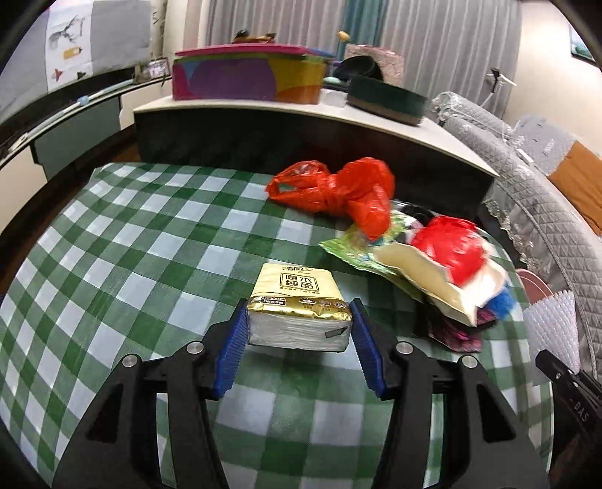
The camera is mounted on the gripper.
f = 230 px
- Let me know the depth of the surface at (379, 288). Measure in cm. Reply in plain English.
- Close to 20.2 centimetres.
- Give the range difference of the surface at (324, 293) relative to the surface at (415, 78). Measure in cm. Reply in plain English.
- Close to -134.0 centimetres.
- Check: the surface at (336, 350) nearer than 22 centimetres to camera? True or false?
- True.
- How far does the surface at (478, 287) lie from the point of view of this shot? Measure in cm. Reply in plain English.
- 15.9 centimetres.
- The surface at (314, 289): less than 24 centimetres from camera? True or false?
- True.
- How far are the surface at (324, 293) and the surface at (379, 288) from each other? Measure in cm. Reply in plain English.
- Around 9.9 centimetres, point to point.
